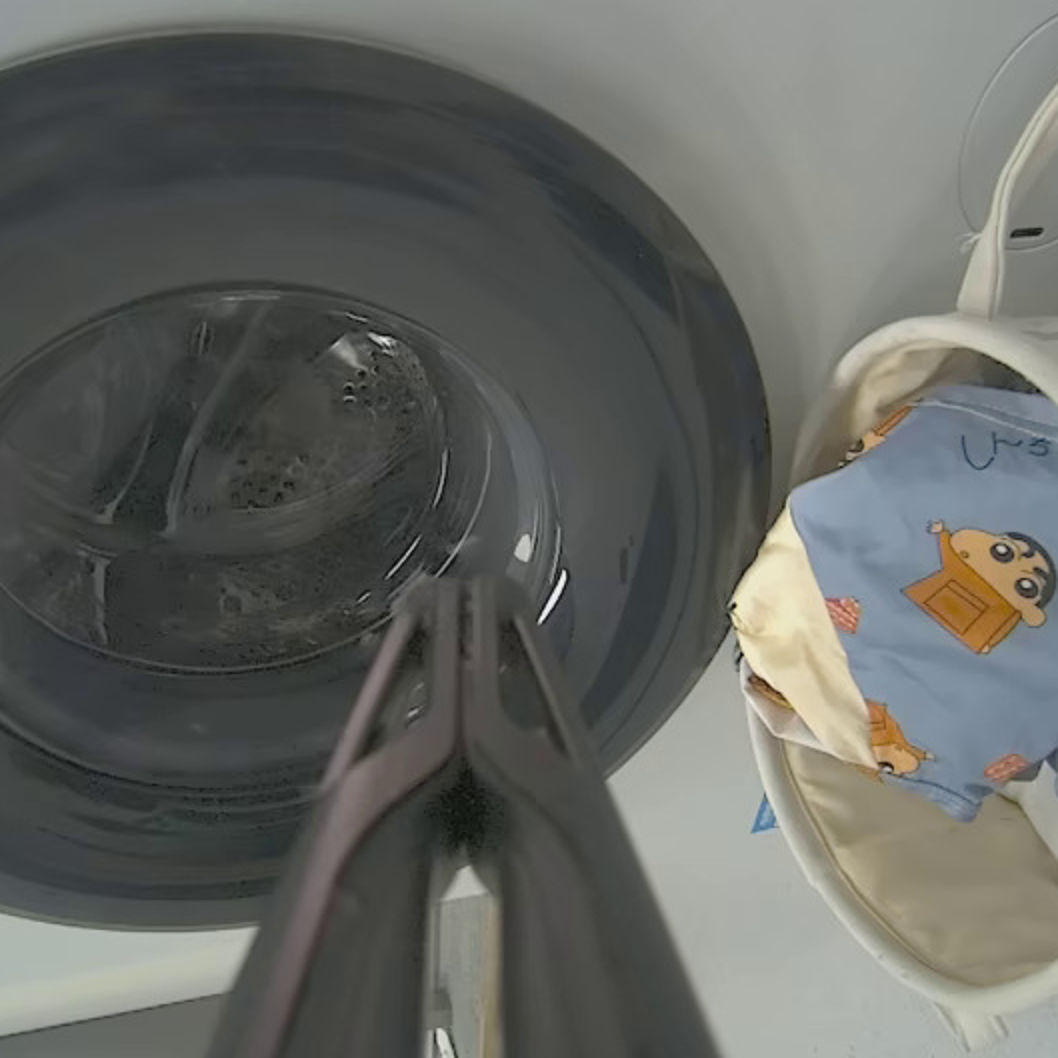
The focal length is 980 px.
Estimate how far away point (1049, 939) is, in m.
0.42
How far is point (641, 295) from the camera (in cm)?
39.3
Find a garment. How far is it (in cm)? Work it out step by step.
Position in the image: (965, 533)
Opposite edges: (921, 398), (1037, 766)
Span in the image = √((1037 − 921)² + (766 − 398)²) = 386 px
Physical span ≈ 15.7 cm
Depth = focal length × physical span ÷ span in the image = 980 × 15.7 ÷ 386 = 39.9 cm
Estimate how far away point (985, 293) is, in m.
0.39
